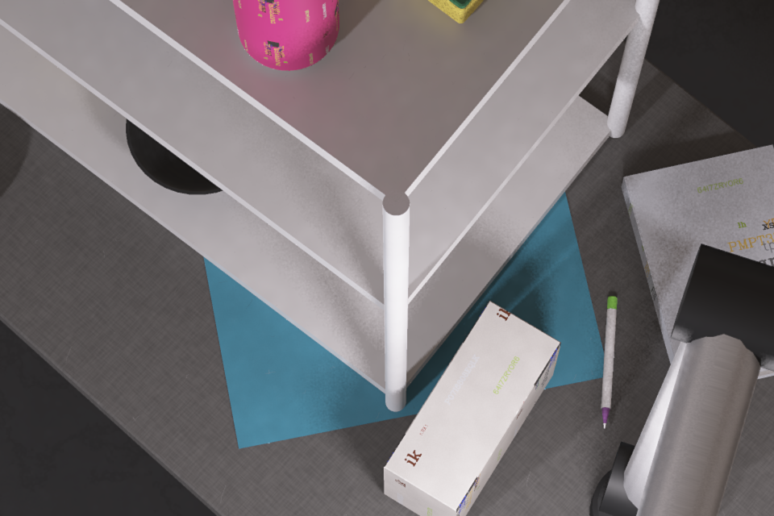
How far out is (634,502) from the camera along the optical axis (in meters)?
1.712

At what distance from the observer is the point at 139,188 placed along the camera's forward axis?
191.3 cm

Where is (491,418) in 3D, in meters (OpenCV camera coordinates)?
(0.083, 0.127, 1.760)

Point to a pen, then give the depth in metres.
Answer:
[609,357], 1.871 metres

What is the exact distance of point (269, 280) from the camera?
1886 mm

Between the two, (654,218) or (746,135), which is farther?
(746,135)

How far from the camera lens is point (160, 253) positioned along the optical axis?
1.910 meters

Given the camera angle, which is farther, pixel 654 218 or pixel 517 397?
pixel 654 218

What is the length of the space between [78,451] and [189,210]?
0.711 metres

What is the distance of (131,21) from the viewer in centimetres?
170.2

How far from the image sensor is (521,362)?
5.823 ft

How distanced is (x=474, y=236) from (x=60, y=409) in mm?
821

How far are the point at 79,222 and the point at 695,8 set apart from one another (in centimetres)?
105.8

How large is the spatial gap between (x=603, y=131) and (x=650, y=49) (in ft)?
2.603

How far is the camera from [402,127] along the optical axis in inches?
55.83

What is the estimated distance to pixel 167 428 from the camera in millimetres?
1861

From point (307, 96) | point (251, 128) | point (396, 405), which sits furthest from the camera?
point (396, 405)

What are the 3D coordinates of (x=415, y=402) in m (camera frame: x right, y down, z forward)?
(0.024, 0.122, 1.866)
